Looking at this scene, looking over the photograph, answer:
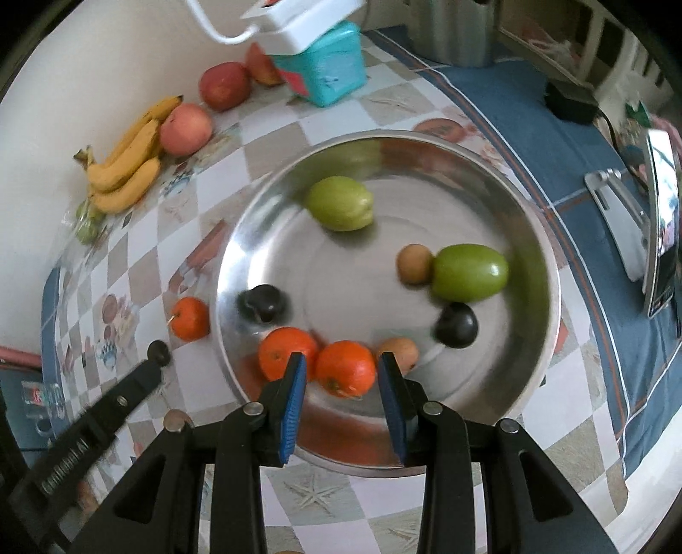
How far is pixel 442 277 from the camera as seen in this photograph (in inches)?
5.59

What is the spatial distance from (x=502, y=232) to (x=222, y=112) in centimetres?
36.8

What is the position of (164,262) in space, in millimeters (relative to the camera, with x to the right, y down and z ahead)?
(-187, -33, 233)

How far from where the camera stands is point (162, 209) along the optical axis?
252 millimetres

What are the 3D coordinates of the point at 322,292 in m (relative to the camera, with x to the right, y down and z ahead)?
(-0.013, -0.001, 0.187)

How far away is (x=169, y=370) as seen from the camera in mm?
208

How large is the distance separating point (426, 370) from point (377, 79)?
0.996 ft

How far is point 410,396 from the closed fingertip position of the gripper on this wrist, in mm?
51

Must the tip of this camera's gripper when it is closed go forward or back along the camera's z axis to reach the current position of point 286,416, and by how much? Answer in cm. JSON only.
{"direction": "back", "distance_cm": 5.3}

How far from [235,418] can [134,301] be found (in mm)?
267

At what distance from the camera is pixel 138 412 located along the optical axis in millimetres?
210

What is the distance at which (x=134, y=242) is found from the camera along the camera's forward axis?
0.26m

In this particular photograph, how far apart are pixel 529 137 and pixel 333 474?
1.121 feet

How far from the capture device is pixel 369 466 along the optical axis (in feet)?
0.41

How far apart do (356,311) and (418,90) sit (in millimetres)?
242

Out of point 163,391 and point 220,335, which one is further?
point 163,391

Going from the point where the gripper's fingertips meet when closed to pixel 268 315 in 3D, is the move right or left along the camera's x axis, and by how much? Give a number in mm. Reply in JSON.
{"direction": "left", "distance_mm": 50}

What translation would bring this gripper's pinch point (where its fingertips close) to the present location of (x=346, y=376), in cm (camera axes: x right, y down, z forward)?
(0.3, 1.1, 1.2)

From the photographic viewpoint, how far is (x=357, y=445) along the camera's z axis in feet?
0.47

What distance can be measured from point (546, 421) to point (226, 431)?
20.1cm

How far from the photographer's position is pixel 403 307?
172 mm

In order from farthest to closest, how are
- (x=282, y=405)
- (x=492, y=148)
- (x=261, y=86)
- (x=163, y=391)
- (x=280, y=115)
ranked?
(x=261, y=86) → (x=280, y=115) → (x=163, y=391) → (x=492, y=148) → (x=282, y=405)

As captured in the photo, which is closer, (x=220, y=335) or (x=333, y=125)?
(x=220, y=335)

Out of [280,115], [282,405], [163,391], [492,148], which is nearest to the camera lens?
[282,405]

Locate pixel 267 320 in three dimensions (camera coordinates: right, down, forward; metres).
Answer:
(-0.051, 0.019, 0.179)

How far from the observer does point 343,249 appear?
0.624 feet
